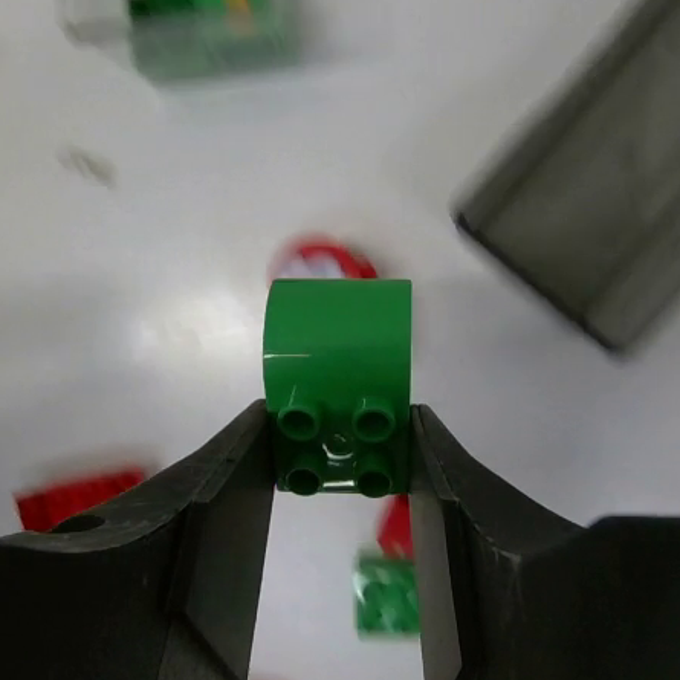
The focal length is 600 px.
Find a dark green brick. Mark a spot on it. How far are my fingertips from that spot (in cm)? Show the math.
Where the fingertips would meet: at (341, 418), depth: about 14.9 cm
Dark green brick: at (338, 379), depth: about 12.8 cm
Forward = object depth - fingertip depth = 12.8 - 14.9 = -2.1 cm
Right of the fingertips: about 0.0 cm
Down from the fingertips: about -1.1 cm
Distance = sqrt(forward^2 + right^2 + down^2) = sqrt((-2.1)^2 + 0.0^2 + (-1.1)^2) = 2.4 cm
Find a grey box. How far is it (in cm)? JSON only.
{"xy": [642, 179], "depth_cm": 26.4}
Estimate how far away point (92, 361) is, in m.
0.295
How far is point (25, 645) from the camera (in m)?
0.046
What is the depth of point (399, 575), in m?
0.280
